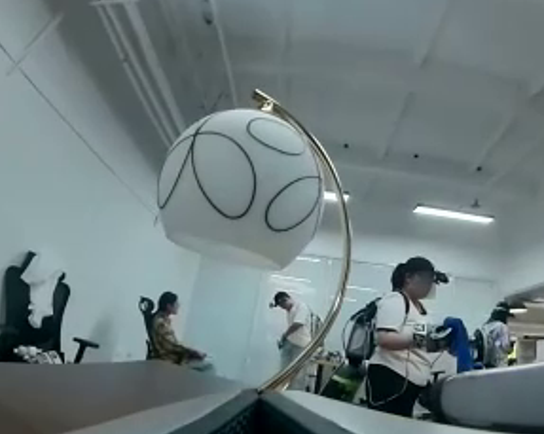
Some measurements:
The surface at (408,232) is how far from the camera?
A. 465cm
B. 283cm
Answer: A. 465cm
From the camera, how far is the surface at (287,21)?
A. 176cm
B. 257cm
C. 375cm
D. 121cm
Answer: B. 257cm
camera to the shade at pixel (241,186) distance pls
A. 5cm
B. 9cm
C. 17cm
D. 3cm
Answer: C. 17cm
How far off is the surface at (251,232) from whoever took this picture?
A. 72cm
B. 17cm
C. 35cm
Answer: B. 17cm
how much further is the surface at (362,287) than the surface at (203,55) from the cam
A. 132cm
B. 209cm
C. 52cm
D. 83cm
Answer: A. 132cm
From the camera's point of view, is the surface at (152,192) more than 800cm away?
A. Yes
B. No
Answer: B. No
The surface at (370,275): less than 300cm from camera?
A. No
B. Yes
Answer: A. No
